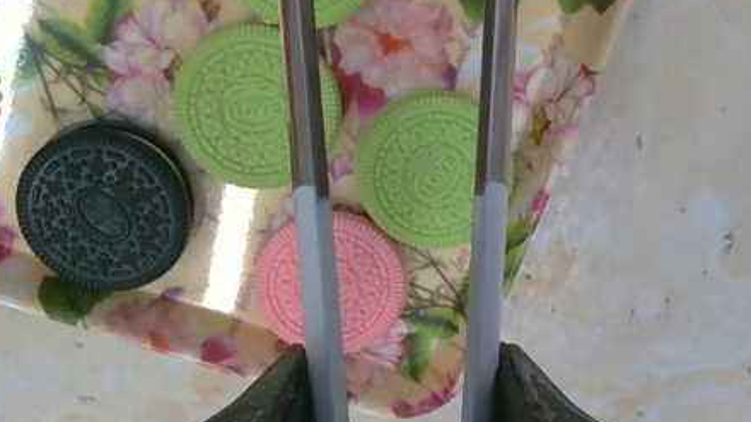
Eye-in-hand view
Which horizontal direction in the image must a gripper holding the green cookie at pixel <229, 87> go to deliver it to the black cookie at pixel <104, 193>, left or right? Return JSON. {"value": "left"}
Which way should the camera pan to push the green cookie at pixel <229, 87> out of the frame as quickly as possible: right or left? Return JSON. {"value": "right"}
